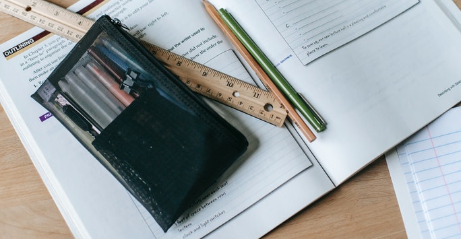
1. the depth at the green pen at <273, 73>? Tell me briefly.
The green pen at <273, 73> has a depth from the camera of 19.7 inches.
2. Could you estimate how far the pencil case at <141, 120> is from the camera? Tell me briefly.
The range from the camera to the pencil case at <141, 120> is 18.7 inches.
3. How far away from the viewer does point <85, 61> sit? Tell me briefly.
In camera coordinates, point <85, 61> has a depth of 19.6 inches.
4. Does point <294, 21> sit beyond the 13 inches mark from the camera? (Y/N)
Y
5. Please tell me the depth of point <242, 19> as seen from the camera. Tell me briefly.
Looking through the camera, point <242, 19> is about 20.2 inches away.
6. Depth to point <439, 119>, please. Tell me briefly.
In camera coordinates, point <439, 119> has a depth of 19.9 inches.
